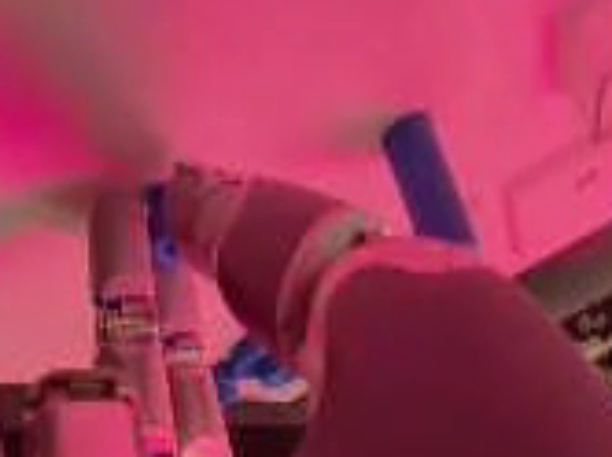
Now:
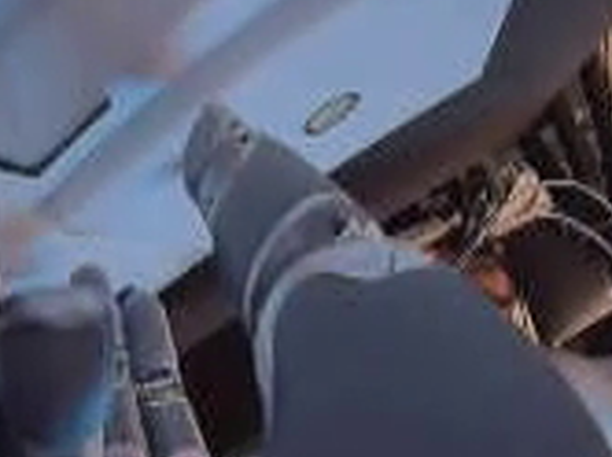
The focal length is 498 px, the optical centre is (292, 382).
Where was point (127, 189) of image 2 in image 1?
[551, 186]
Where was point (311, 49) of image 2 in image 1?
out of view
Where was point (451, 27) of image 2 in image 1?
out of view
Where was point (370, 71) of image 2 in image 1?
out of view
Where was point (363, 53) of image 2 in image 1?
out of view
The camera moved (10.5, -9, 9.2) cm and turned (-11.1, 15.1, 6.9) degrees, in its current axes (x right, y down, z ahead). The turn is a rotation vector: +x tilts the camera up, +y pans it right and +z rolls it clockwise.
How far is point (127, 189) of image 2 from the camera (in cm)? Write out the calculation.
In image 1: (551, 186)
Lens distortion: too large to triangulate
Estimated depth ≈ 13.5 cm
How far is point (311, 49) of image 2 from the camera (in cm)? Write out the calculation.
In image 1: out of view, so can't triangulate
Estimated depth ≈ 12.2 cm
